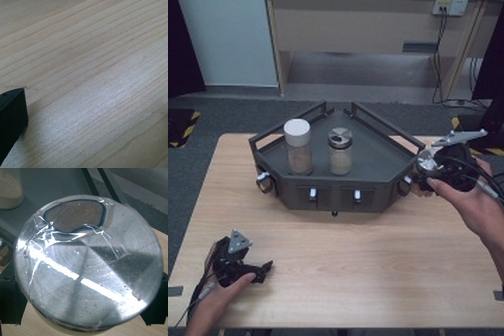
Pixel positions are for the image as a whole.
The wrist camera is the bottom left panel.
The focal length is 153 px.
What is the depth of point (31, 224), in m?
0.072
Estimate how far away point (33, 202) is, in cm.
26.2
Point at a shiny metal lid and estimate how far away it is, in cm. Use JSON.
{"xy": [91, 265], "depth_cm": 6.4}
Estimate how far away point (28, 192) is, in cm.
27.3
